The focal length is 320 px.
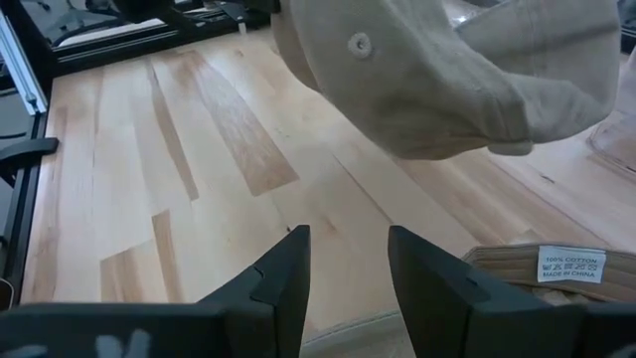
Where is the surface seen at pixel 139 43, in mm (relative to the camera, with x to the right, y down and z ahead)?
(-297, -227, 529)

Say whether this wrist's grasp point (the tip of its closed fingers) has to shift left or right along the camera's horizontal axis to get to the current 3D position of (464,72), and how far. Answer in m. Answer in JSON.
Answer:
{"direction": "right", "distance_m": 0.045}

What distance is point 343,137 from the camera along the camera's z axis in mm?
345

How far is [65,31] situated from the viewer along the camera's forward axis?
1.824 feet

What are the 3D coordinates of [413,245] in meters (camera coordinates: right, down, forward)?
(0.026, 0.017, 0.087)

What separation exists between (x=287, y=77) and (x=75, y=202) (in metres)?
0.290

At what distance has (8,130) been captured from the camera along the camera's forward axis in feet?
1.313

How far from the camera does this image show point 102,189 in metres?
0.313

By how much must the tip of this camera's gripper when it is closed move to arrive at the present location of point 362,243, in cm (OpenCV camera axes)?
(2.3, 3.0, 14.1)

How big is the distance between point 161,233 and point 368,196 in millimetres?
179

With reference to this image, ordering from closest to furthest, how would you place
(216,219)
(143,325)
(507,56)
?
(143,325), (507,56), (216,219)

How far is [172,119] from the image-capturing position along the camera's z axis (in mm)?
393

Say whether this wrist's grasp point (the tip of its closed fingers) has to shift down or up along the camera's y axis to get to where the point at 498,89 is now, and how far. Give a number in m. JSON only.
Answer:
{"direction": "up", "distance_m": 0.053}

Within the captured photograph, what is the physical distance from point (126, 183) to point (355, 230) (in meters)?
0.229

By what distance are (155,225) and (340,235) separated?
0.159 meters

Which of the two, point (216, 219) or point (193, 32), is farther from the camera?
point (193, 32)

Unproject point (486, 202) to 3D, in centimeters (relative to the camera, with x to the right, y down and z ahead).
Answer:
(14.1, 1.8, 27.1)

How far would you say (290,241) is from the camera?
3.57 inches

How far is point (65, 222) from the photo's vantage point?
28.5cm

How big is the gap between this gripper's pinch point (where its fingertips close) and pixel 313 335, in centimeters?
12.2

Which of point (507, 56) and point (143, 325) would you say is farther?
point (507, 56)

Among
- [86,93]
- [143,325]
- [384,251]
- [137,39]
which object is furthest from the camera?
[137,39]

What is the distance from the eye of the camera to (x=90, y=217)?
11.31 inches

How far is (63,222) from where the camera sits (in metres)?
0.286

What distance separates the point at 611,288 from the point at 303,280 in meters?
0.172

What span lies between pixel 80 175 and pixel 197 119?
0.438 feet
